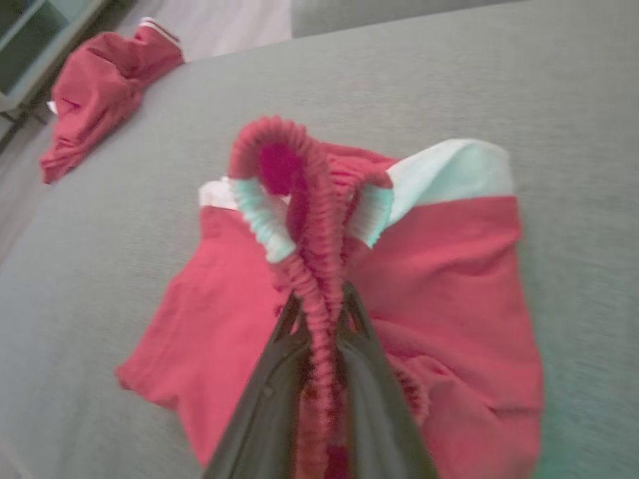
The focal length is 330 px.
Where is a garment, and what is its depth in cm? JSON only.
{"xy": [116, 64], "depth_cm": 39.9}
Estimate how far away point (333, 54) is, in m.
0.29
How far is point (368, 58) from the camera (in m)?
0.27
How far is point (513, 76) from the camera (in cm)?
19.9
